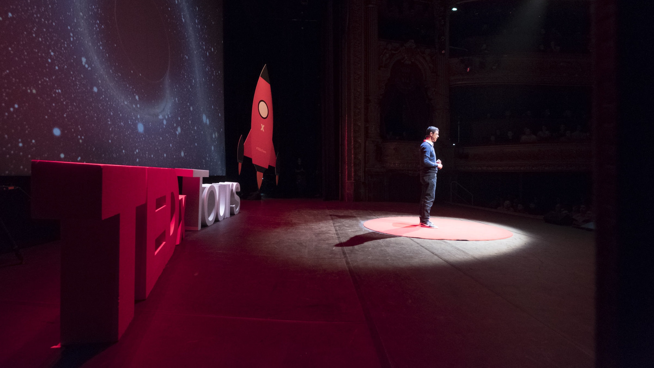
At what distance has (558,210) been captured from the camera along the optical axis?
224 inches

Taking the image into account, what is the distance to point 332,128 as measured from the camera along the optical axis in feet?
30.8

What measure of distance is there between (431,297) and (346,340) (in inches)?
30.3

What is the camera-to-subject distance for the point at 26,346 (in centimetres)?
137

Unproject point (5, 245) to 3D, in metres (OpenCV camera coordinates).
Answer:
(-3.09, 0.59, 2.99)

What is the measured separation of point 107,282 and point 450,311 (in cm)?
176

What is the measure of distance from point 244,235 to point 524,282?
3.01m

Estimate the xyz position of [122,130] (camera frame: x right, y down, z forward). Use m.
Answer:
(-2.50, -0.65, 3.79)

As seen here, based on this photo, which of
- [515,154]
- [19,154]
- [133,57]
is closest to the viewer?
[19,154]

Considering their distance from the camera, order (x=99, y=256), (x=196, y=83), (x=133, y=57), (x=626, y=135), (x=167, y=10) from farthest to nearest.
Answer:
(x=196, y=83) → (x=167, y=10) → (x=133, y=57) → (x=99, y=256) → (x=626, y=135)

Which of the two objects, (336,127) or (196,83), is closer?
(196,83)

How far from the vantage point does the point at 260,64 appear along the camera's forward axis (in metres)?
9.40

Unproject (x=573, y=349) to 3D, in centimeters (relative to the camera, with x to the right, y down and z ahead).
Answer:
(111, 75, 140)

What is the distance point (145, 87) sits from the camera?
4.35m

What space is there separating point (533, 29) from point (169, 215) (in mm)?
12455

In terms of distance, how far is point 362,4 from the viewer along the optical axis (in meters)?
9.30

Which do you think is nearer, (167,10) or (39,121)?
(39,121)

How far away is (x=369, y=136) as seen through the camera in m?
9.38

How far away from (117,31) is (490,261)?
4.87 m

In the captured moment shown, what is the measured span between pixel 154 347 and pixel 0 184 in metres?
2.76

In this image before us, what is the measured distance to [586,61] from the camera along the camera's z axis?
9.58 meters

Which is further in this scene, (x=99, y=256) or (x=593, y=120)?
(x=99, y=256)

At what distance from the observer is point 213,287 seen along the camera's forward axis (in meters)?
2.12
